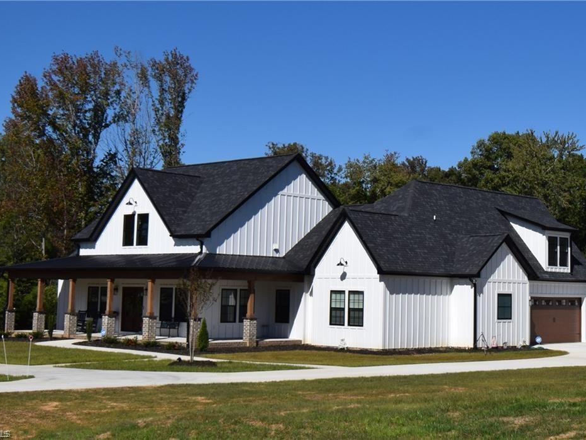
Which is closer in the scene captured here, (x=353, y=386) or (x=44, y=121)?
(x=353, y=386)

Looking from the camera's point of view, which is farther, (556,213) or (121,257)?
(556,213)

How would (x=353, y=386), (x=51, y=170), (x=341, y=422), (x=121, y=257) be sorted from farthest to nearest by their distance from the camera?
(x=51, y=170)
(x=121, y=257)
(x=353, y=386)
(x=341, y=422)

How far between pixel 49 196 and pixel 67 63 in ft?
33.5

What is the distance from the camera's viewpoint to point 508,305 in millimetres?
37819

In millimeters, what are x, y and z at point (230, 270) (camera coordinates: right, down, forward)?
(-2612, 2100, 34358)

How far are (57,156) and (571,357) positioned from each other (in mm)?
39950

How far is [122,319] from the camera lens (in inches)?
1593

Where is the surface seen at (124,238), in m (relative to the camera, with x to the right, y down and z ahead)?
(-8.39, 0.91, 41.04)

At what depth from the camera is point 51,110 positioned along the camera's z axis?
60.1 meters

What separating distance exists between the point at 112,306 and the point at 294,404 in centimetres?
2632

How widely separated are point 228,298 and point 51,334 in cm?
887

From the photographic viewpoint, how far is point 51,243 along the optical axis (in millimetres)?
61190

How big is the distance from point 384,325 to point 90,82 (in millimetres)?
35486

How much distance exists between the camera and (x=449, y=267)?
37143 mm

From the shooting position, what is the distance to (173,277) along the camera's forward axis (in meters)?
34.2

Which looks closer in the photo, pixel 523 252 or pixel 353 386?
pixel 353 386

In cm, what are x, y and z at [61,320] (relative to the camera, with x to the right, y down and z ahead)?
(-1241, 540, 4413)

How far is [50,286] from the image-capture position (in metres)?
48.8

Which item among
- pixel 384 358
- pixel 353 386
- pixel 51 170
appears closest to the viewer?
pixel 353 386

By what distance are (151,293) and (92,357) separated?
593cm

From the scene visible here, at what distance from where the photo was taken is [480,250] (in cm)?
3737

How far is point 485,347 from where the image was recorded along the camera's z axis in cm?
3593
